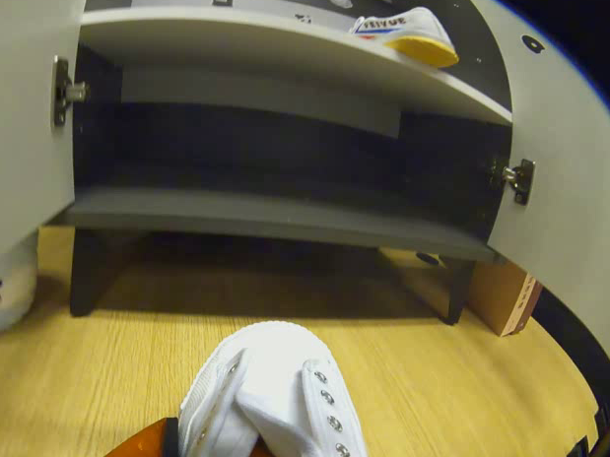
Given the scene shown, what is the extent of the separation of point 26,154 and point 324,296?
0.354m

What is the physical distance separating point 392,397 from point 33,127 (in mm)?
366

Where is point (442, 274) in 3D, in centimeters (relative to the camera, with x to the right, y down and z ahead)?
(27.8, 8.3, 57.6)

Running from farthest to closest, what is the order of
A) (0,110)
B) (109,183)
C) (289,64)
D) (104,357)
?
1. (289,64)
2. (109,183)
3. (104,357)
4. (0,110)

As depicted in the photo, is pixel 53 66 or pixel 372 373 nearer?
pixel 53 66

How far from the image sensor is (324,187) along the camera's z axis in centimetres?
43.1

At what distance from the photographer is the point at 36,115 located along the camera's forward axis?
124 mm

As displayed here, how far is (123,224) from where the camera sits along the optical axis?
20.9cm

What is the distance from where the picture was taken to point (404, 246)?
11.76 inches

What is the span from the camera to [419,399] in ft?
0.847

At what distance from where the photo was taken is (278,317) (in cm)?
32.4

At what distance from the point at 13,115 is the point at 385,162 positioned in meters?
0.558

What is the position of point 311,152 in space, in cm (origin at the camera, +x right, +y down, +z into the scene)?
(1.9, -14.3, 51.8)

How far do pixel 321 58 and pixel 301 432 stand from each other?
38.0 cm

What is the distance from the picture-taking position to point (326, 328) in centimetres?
32.9

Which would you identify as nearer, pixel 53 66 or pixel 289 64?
pixel 53 66

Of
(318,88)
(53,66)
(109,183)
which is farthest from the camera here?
(318,88)

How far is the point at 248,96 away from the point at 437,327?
45.6cm

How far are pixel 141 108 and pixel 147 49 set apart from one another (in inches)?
5.48

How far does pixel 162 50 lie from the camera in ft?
0.975

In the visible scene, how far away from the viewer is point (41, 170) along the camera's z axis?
14.1 centimetres

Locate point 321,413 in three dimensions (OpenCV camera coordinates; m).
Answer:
(0.012, 0.074, 0.098)

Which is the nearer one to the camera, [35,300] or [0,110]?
[0,110]
